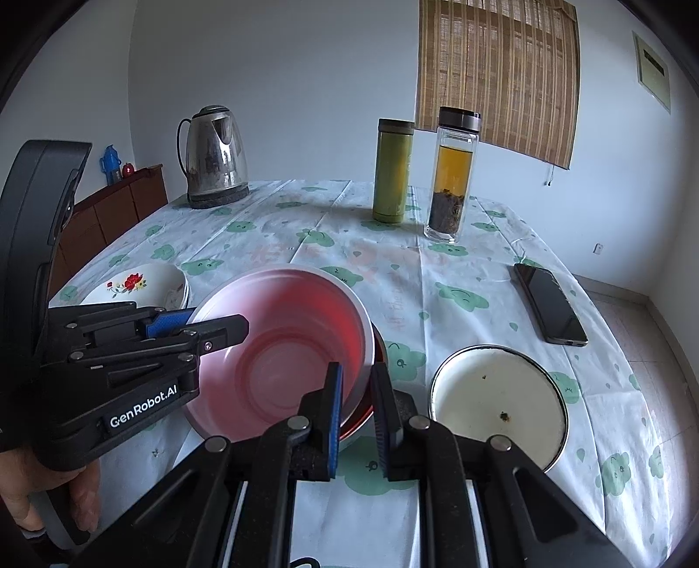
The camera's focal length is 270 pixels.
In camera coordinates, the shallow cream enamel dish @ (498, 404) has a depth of 18.7 cm.
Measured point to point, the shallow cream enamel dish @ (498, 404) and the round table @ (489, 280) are 19.9 cm apart.
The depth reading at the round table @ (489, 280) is 33.5 cm.
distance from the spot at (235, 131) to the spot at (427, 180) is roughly 143.7 cm
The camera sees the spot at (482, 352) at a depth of 18.0 cm.
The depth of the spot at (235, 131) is 49.4 cm.
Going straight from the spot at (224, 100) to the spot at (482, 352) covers 219.3 cm.
